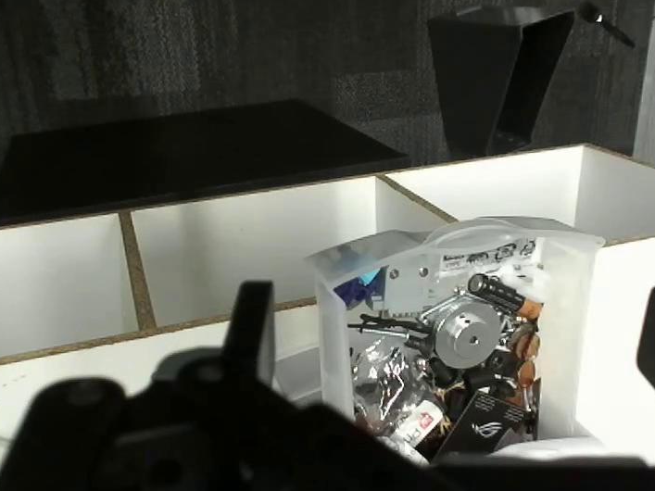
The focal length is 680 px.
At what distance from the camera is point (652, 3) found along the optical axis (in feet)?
4.729

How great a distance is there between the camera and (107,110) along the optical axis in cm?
116.9

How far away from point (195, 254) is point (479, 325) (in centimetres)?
44.6

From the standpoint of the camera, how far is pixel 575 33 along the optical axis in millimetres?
1405

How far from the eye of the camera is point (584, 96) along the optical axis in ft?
4.813

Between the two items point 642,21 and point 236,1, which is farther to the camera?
point 642,21

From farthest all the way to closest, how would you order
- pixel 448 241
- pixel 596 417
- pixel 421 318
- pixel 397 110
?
pixel 397 110 → pixel 596 417 → pixel 421 318 → pixel 448 241

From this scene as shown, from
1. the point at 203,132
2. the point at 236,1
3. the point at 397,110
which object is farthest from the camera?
the point at 397,110

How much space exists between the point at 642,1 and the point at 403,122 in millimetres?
579

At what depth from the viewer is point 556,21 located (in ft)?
3.507

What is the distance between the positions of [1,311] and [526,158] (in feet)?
2.135

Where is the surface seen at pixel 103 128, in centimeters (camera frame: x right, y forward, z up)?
(-37.5, 114.6, 19.6)

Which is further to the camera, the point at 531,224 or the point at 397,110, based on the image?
the point at 397,110

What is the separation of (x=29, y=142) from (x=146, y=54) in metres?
0.242

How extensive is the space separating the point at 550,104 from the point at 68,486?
4.880 ft

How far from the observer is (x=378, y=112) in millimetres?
1323

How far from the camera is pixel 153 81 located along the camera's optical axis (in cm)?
117.7

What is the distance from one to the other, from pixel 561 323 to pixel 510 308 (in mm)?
33

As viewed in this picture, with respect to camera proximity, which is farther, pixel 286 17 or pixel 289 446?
pixel 286 17

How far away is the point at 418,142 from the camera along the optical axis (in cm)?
137.1

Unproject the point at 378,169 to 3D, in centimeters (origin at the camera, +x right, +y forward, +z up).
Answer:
(6.4, 85.6, 9.4)

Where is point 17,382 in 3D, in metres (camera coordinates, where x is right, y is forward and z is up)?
(-0.207, 0.452, -0.092)

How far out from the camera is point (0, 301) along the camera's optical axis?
72.9 centimetres
